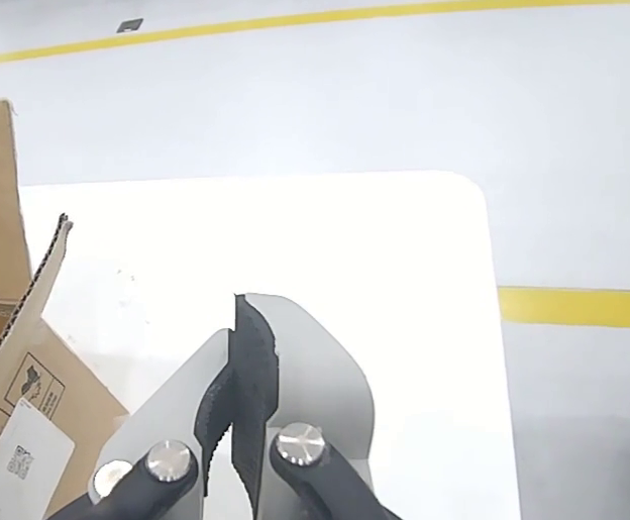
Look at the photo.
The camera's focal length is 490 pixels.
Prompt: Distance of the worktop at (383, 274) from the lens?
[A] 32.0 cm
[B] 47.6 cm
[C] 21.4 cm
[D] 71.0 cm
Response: B

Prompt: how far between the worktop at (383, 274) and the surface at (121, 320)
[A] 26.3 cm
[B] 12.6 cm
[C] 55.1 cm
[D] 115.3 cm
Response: A

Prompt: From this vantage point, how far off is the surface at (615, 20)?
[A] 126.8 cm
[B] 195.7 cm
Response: B

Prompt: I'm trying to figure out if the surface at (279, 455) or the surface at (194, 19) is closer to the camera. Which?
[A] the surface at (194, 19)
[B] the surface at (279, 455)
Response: B

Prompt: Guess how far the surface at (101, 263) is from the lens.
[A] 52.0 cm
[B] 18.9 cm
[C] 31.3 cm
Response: A

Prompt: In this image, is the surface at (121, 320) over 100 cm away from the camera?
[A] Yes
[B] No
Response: B

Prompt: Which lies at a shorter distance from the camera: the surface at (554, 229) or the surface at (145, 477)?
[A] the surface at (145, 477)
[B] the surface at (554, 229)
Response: A

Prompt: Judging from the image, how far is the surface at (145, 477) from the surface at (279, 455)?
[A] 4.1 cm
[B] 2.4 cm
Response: B

